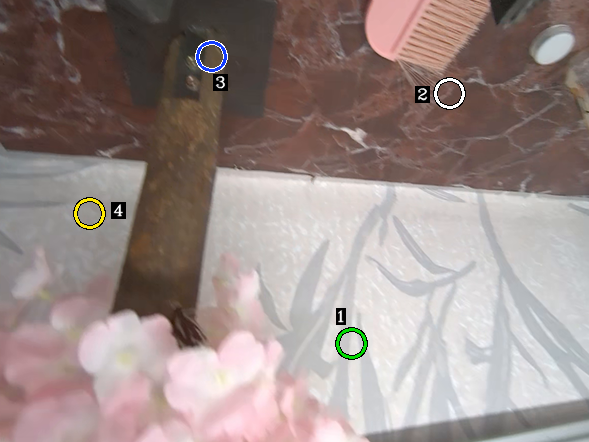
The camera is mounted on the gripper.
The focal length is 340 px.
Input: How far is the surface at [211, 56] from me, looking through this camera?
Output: 13.0 inches.
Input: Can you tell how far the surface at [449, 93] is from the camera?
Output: 16.1 inches.
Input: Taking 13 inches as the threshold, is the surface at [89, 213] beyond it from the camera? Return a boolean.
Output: True
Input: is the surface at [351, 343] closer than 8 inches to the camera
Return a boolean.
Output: False
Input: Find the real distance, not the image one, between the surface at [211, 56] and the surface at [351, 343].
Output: 15.4 inches.
